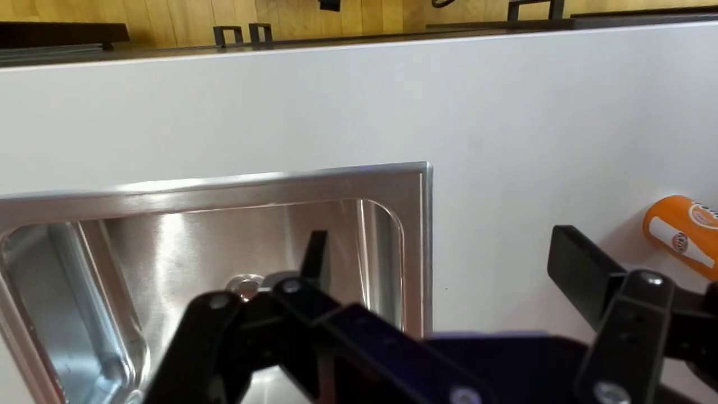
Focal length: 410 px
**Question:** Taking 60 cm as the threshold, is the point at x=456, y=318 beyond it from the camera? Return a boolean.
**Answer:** False

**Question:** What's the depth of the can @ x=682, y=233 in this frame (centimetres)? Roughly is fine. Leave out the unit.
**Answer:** 40

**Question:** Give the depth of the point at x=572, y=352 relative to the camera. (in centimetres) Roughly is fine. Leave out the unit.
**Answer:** 9

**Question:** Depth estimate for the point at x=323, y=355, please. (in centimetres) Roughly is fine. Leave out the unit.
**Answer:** 9

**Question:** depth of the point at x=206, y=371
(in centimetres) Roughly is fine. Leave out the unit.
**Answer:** 8

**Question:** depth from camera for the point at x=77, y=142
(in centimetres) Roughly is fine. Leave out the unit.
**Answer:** 39

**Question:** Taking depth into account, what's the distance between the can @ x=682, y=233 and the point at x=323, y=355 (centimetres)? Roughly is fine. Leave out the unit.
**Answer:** 44

